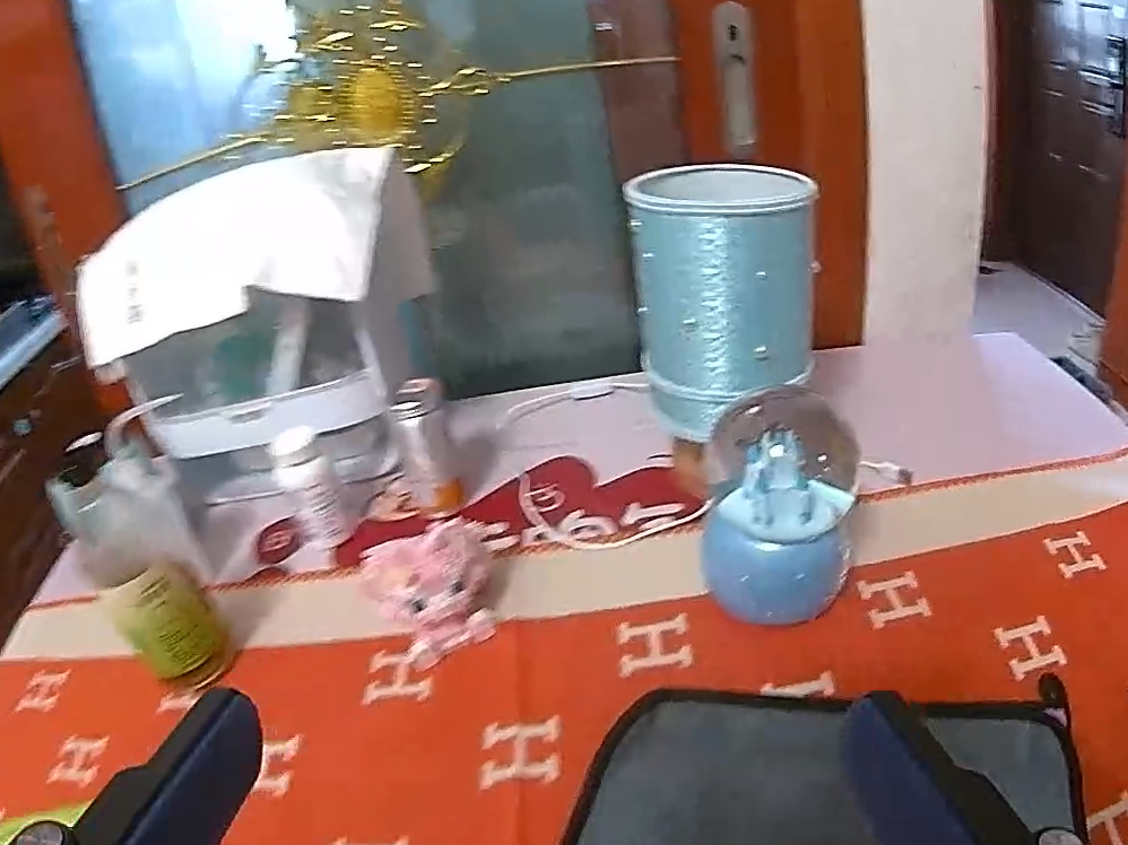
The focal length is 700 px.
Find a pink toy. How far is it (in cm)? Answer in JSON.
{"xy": [431, 586], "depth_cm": 44.0}
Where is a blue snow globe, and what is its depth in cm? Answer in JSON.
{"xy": [781, 530], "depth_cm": 40.8}
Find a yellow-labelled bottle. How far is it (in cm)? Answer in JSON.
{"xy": [165, 615], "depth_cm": 42.1}
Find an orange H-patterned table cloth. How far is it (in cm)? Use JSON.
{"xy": [436, 750], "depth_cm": 40.8}
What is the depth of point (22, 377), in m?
1.342
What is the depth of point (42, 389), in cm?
142.2
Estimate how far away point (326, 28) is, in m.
0.538
